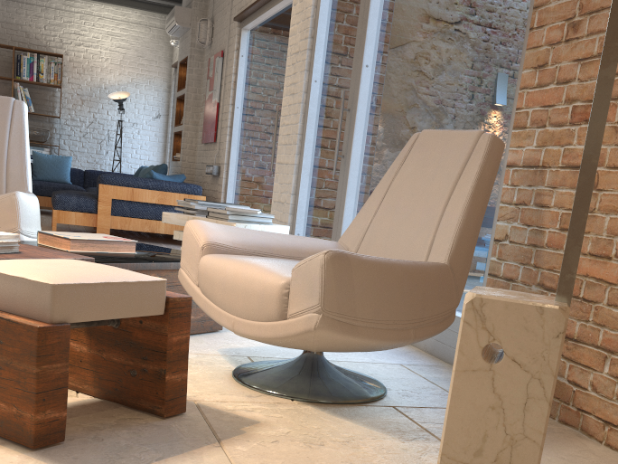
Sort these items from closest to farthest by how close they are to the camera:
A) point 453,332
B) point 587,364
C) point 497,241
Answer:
point 587,364 < point 497,241 < point 453,332

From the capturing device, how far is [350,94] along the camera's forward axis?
525 cm

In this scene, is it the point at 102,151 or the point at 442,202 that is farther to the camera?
the point at 102,151

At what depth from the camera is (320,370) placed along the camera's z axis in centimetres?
282

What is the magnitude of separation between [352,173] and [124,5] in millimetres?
7775

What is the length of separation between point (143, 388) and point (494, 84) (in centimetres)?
221

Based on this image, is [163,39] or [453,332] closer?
[453,332]

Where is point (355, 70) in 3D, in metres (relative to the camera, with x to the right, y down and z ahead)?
(0.29, -0.99, 5.20)

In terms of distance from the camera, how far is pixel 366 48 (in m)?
5.10

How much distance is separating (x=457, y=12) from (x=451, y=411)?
2.81m

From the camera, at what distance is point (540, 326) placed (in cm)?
168

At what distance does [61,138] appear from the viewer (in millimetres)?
12393

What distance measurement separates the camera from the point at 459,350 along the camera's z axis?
1.73 m

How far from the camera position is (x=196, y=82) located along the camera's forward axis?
10185 millimetres

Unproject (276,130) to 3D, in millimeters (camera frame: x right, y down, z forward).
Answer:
(-259, -799, 6677)

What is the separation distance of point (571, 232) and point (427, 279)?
86cm

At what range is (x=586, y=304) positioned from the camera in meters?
2.69

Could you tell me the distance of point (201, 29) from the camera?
9.69 m

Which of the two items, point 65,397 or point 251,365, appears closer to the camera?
point 65,397

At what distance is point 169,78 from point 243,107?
4.79m

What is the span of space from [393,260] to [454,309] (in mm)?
446

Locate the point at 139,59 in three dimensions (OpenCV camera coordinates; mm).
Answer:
(-2554, -2543, 12661)

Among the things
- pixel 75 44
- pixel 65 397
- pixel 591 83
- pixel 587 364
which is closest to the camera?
pixel 65 397
